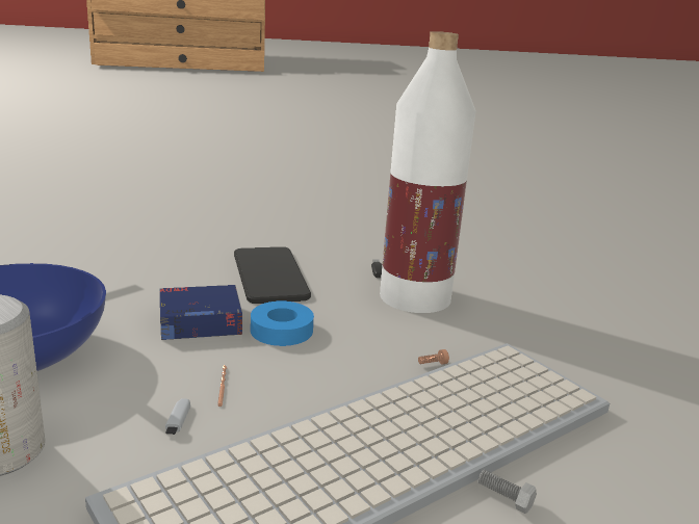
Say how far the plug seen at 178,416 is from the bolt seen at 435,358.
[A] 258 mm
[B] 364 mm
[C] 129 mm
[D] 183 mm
A
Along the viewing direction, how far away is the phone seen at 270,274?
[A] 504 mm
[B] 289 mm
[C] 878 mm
C
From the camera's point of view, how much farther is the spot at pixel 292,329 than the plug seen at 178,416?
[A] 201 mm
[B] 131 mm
B
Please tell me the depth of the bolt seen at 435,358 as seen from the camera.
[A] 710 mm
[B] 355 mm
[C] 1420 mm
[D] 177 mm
A
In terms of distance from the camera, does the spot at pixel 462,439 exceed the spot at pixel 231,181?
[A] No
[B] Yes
A
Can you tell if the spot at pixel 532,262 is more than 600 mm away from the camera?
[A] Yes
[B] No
A
